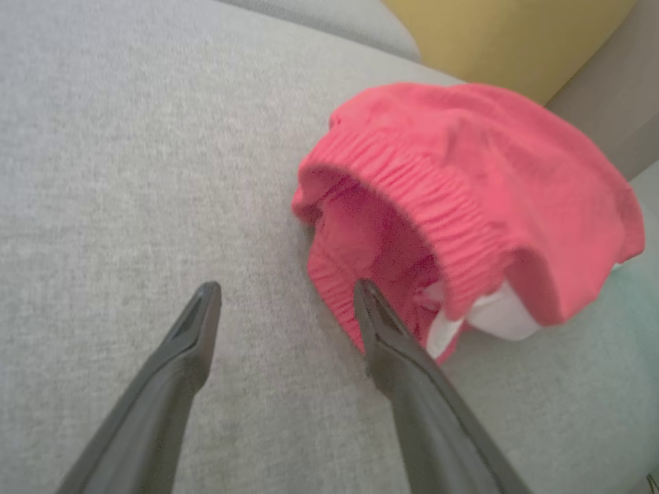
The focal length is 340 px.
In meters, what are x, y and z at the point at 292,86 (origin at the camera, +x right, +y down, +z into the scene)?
(-0.026, -0.109, 0.230)

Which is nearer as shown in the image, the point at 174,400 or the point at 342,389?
the point at 174,400

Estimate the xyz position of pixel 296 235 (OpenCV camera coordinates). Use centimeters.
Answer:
(-1.5, -0.5, 15.2)

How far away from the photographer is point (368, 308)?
92mm

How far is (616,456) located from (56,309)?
0.928 ft

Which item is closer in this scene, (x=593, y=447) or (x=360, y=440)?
(x=360, y=440)

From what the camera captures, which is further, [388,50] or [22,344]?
[388,50]

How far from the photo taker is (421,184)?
9.2 centimetres

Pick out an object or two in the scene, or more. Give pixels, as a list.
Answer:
- garment (463, 171)

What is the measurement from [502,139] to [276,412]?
0.197 meters

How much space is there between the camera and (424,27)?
774 mm

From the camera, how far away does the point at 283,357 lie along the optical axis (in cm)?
12.0

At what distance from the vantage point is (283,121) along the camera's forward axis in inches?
7.81

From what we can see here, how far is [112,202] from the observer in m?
0.119

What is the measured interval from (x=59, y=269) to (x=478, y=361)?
179 millimetres

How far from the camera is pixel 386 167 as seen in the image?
9.4 centimetres

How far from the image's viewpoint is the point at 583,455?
0.179m

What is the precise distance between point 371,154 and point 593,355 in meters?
0.215
